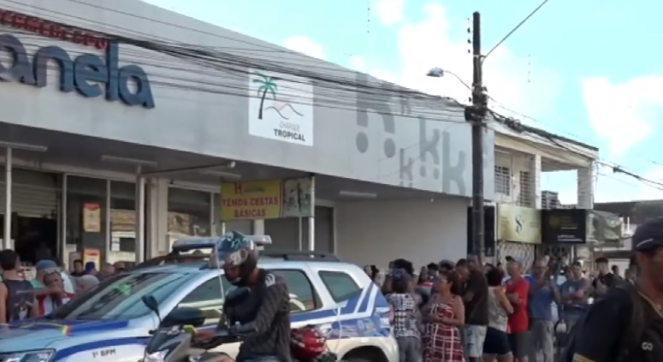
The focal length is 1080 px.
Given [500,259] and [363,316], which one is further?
[500,259]

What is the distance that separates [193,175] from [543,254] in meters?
13.5

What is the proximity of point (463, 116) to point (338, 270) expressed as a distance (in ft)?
51.3

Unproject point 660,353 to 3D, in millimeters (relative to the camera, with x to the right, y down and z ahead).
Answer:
(1296, 679, 4328)

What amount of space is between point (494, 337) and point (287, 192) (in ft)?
27.4

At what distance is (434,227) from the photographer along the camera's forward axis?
27337 millimetres

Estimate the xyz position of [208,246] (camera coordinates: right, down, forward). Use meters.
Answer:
(-1.21, 0.65, 10.56)

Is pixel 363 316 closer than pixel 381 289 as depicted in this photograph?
Yes

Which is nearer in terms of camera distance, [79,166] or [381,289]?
[381,289]

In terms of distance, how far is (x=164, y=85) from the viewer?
17233mm

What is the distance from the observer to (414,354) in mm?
12087

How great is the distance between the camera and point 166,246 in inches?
893

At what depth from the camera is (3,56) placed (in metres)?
14.5

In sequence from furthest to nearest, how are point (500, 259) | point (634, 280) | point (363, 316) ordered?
point (500, 259) → point (363, 316) → point (634, 280)

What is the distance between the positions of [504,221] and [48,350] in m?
21.7

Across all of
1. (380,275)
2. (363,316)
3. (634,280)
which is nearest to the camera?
(634,280)

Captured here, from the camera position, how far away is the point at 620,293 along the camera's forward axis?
428 centimetres

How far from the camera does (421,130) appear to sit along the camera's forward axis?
958 inches

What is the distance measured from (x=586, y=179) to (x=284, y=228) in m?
14.2

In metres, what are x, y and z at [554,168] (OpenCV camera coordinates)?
(7.63, -0.44, 37.28)

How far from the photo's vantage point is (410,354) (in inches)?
475

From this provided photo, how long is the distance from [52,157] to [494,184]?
525 inches

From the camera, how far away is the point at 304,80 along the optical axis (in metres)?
20.8
